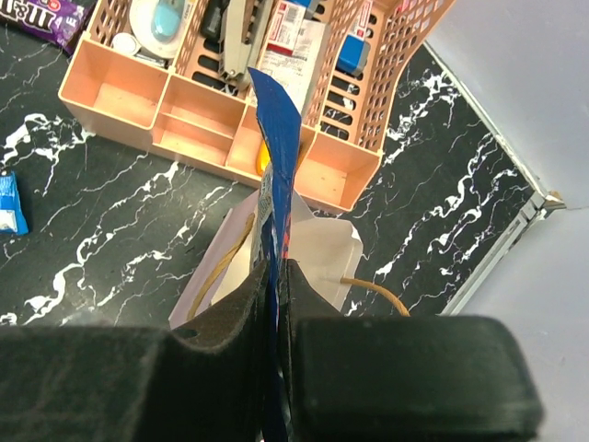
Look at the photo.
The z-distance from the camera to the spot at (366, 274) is 50 cm.
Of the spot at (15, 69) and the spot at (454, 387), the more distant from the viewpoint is the spot at (15, 69).
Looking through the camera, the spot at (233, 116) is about 41 cm away.
